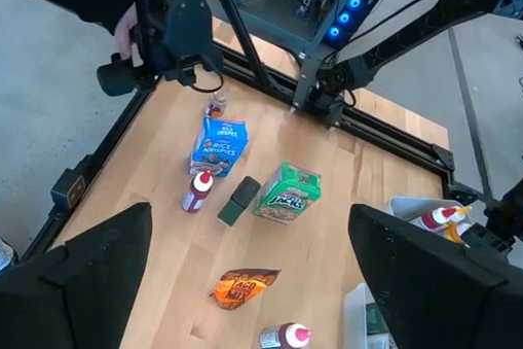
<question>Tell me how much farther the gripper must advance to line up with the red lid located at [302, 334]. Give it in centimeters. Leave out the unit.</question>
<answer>23.0</answer>
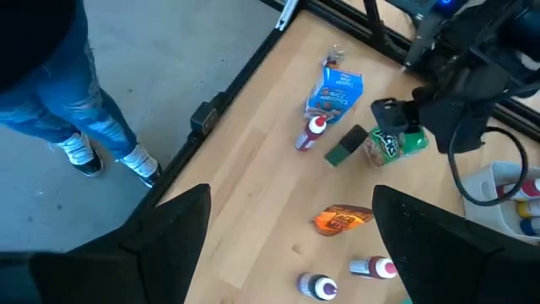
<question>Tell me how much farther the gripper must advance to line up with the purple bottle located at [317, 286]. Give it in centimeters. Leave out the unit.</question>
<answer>19.5</answer>
